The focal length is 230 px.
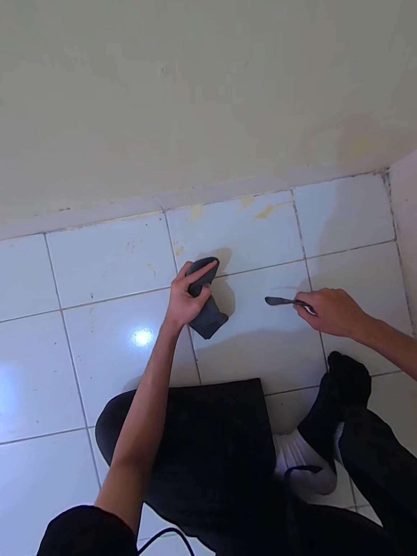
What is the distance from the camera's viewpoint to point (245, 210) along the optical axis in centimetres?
52.3

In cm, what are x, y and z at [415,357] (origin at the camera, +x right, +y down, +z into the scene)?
(28.7, 11.1, 31.7)

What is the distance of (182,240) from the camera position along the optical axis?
1.765ft

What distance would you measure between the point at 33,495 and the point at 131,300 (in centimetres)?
62.1

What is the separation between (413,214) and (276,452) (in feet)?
1.85

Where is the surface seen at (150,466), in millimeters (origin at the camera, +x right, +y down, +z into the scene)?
(-101, 328, 398)

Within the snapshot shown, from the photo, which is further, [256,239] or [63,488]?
[63,488]

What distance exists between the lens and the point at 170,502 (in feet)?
1.62

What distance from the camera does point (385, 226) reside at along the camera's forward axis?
1.689 ft

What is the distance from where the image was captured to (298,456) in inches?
18.31

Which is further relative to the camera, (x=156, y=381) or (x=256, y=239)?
(x=256, y=239)

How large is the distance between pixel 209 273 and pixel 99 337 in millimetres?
323

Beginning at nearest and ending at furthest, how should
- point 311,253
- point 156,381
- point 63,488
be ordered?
point 156,381 < point 311,253 < point 63,488

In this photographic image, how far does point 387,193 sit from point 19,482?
46.43 inches

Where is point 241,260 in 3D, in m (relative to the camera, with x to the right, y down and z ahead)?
(0.078, -0.040, 0.534)

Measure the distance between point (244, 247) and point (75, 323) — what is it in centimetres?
44.5

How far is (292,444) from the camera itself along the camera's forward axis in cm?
47.9

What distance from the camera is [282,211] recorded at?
1.717ft

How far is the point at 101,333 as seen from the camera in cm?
55.9

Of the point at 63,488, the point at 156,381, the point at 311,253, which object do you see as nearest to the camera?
the point at 156,381

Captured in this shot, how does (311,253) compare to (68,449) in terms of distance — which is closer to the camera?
(311,253)

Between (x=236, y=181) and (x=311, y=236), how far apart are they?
212mm

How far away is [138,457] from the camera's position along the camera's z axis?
0.38 metres
